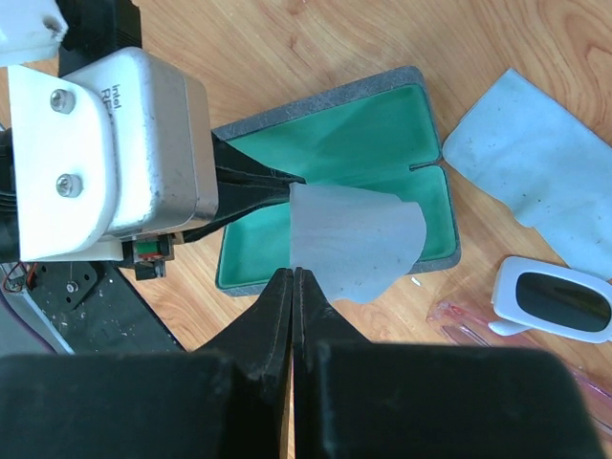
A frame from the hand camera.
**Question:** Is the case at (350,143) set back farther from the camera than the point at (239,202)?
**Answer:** yes

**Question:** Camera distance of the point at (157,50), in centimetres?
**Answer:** I'd estimate 31.4 centimetres.

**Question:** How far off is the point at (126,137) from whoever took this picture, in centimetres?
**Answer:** It's roughly 8.9 centimetres from the lens.

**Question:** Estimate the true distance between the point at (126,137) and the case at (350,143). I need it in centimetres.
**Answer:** 18.3 centimetres

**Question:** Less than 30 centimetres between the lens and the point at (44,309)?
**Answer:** no

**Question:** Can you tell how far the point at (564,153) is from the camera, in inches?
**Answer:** About 9.2 inches from the camera.

